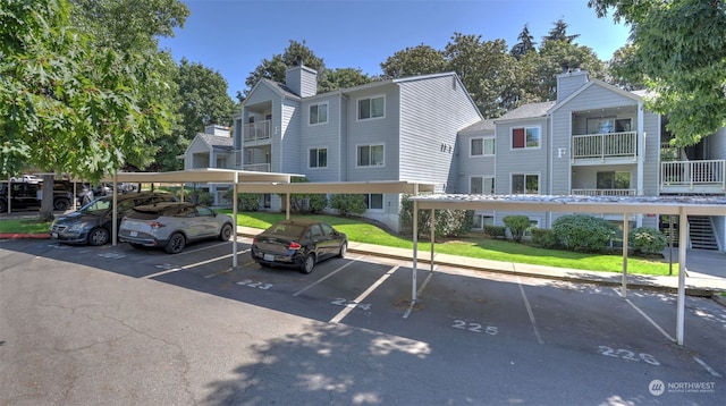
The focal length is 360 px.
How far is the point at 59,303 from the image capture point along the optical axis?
681 centimetres

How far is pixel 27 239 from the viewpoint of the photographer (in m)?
13.5

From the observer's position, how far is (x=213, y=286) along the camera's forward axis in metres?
8.52

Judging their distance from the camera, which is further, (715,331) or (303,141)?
(303,141)

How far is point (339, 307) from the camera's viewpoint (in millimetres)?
7445

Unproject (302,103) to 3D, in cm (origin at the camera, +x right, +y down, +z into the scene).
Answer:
(-411, -672, 2419)

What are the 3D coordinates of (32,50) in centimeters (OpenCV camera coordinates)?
(-371, -171, 402)

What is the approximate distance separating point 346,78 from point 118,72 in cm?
4423

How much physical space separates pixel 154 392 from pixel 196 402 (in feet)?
1.81

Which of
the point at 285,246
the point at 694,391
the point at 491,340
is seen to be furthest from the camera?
the point at 285,246

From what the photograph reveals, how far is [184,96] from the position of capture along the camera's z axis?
43.7 meters

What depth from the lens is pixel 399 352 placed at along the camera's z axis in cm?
539

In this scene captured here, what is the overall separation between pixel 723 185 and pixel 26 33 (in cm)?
2346

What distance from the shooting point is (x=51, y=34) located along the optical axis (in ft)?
15.0

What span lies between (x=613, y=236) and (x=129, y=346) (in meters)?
16.9

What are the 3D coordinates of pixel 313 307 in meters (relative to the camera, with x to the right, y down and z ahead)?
(-1.01, 2.16, 7.35)

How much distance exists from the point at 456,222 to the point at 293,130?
40.2 feet

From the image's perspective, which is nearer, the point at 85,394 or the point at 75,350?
the point at 85,394

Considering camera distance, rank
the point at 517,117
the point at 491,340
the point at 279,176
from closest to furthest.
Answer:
the point at 491,340 < the point at 279,176 < the point at 517,117

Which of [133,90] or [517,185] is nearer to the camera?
[133,90]

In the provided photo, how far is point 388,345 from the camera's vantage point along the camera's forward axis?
5.64m

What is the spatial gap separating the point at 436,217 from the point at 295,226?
8.94 m

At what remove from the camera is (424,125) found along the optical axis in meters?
22.1
